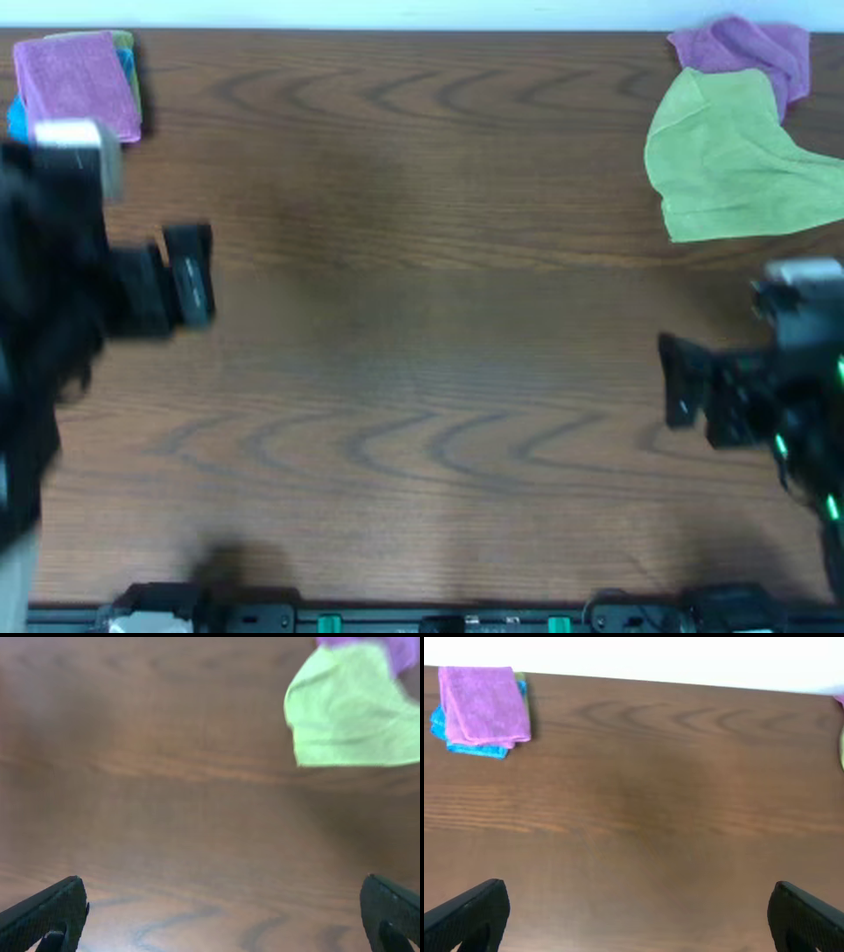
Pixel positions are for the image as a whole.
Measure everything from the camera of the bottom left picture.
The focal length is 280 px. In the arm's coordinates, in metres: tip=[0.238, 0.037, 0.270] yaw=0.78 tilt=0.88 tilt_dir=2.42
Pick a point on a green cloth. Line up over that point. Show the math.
Green cloth: at (361, 710)
Where the gripper would land: (239, 920)
Error right in the picture ≈ 0.192 m
Error up in the picture ≈ 0.287 m
Picture right, in the arm's axes = (cos(yaw), sin(yaw)) = (cos(0.78), sin(0.78)) = (0.711, 0.703)
Picture up, in the arm's axes = (-sin(yaw), cos(yaw)) = (-0.703, 0.711)
Move = error right · picture right + error up · picture up = 0.192 · (0.711, 0.703) + 0.287 · (-0.703, 0.711) = (-0.065, 0.339) m
Target = tip + move = (0.238, 0.037) + (-0.065, 0.339) = (0.173, 0.376) m
Length of the move = √((-0.065)² + 0.339²) = 0.345 m
Already lined up (within 0.02 m)? 0.345 ≥ 0.02, so no
